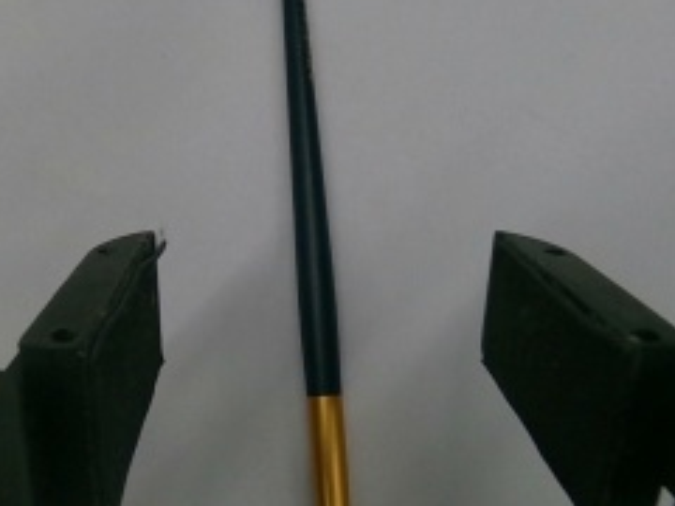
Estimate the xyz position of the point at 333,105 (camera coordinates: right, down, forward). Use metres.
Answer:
(-0.001, -0.036, 0.148)

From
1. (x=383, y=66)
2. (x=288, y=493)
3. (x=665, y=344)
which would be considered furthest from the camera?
(x=383, y=66)

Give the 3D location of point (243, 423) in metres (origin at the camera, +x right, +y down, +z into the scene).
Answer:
(-0.021, 0.037, 0.133)

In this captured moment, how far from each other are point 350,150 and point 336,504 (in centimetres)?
7.8

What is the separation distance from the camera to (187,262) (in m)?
0.139

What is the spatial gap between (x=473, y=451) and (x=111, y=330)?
9.0 cm

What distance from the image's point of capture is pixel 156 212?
14.1 centimetres

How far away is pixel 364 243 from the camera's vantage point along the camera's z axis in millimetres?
142

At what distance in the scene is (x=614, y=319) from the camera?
7.7cm

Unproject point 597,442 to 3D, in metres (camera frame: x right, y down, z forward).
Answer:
(0.031, 0.023, 0.078)

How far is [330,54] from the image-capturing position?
0.151m

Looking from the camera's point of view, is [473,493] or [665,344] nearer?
[665,344]

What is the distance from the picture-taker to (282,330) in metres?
0.137

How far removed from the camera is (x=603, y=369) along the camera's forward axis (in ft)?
0.250

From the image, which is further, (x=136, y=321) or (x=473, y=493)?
(x=473, y=493)

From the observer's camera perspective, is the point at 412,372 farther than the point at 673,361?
Yes

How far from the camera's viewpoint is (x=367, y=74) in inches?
5.91

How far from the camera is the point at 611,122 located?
15.1 cm

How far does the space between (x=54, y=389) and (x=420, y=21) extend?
12.6cm

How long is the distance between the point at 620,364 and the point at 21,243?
12.6 cm

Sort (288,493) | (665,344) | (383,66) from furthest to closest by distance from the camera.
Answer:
(383,66) > (288,493) > (665,344)

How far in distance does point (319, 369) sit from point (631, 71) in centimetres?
10.2

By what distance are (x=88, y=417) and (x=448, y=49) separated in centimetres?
12.3
